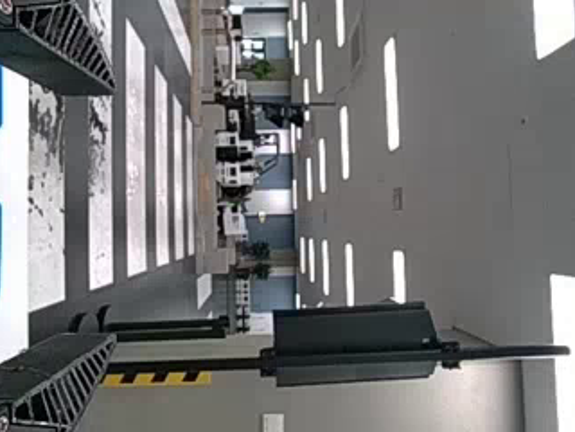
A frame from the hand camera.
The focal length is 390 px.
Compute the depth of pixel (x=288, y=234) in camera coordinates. 11.26 m, roughly.
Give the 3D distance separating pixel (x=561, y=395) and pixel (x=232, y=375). Looks like 1.76 m.
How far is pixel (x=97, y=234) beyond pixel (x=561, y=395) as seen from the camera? Estimated 0.43 m.
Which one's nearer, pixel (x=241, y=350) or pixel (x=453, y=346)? Pixel (x=453, y=346), it seems.
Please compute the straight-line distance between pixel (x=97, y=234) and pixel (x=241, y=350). That's roughly 1.22 m.
